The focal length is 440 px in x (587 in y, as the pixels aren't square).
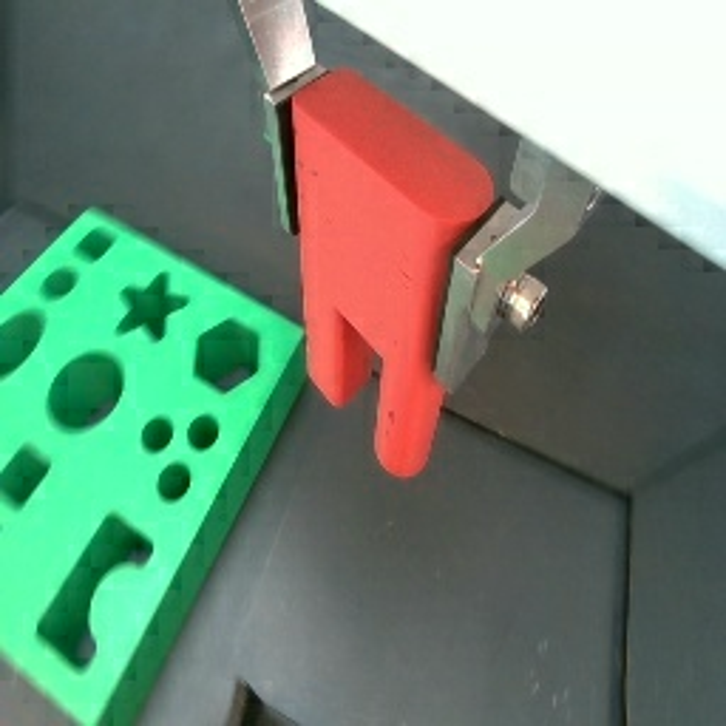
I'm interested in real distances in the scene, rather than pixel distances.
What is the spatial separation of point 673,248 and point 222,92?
375 mm

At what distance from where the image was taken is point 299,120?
0.419 ft

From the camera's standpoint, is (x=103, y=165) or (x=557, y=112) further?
(x=103, y=165)

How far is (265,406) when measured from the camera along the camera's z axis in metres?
0.32

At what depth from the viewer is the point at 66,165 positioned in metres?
0.44

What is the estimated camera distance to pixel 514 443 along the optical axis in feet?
1.21

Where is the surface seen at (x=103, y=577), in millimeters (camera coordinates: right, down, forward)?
(-168, 108, 293)

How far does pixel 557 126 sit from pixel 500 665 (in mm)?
301

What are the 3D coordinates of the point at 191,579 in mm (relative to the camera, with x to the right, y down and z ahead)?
(-108, 107, 290)

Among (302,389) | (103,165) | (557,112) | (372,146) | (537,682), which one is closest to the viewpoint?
(557,112)

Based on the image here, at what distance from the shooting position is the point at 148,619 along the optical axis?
0.836ft

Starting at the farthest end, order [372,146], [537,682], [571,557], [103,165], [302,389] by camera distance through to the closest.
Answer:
[103,165] > [302,389] > [571,557] > [537,682] > [372,146]

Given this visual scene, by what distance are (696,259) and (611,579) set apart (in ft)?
0.61

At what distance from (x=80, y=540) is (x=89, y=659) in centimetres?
6.4

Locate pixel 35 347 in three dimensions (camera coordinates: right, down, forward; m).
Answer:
(-0.266, -0.010, 0.365)

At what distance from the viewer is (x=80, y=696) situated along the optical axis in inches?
9.30

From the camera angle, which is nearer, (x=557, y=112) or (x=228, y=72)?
(x=557, y=112)

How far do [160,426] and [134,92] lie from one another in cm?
25.3

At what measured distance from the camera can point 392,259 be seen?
121mm

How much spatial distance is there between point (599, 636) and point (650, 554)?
0.06 m

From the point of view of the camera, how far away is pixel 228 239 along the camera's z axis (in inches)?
16.13

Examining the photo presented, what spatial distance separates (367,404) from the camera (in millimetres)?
383

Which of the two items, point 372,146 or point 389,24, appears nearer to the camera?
point 389,24
